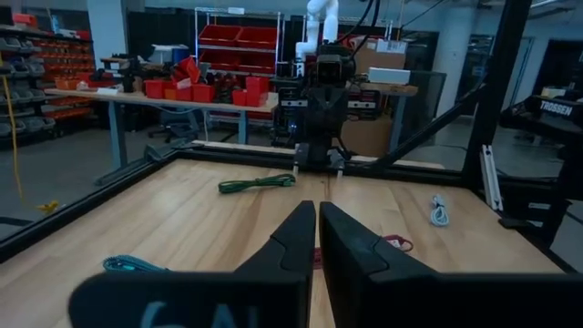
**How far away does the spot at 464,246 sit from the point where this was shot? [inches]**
17.9 inches

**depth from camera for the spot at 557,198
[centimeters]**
67.2 centimeters

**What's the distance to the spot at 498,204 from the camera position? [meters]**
0.601 meters

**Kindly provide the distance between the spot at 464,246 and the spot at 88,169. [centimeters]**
324.6 centimeters

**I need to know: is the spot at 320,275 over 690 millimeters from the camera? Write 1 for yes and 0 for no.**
0

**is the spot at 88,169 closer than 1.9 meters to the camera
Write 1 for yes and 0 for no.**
0

